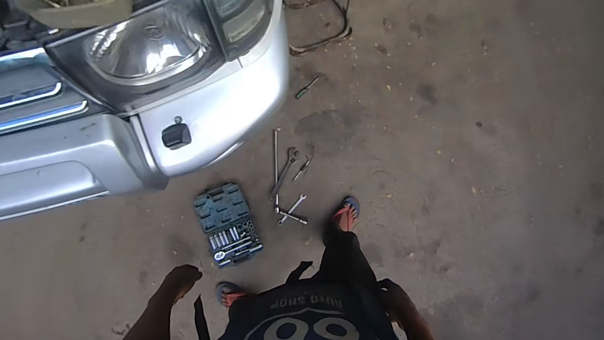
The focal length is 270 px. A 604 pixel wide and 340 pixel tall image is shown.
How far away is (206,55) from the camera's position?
0.591 m

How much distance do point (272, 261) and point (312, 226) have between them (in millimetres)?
252

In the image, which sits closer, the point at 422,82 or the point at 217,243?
the point at 217,243

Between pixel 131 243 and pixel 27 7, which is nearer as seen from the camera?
pixel 27 7

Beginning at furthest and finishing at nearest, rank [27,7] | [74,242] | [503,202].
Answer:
[503,202]
[74,242]
[27,7]

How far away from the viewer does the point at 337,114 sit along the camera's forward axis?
1399 millimetres

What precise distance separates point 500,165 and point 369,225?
761mm

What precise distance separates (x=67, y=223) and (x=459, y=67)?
2050mm

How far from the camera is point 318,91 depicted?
1406mm

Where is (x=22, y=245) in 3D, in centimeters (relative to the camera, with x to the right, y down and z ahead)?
(-129.1, 35.0, 127.2)

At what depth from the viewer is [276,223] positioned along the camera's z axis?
1321 millimetres

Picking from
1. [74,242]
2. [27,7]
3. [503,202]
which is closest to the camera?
[27,7]

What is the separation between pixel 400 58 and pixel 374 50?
144 millimetres

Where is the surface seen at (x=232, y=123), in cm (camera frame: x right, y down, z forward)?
(-19.6, -13.1, 77.2)

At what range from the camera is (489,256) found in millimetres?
1430

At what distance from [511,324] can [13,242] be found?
7.921 ft

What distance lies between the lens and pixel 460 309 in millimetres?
1373

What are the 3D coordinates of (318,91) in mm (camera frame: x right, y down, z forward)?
(83, -403, 1405)

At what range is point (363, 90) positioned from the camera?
4.666ft

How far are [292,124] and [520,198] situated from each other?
123.1cm

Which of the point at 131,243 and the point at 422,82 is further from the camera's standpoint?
the point at 422,82

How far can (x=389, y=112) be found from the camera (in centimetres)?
143.4

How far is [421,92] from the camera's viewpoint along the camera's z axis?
4.674 feet
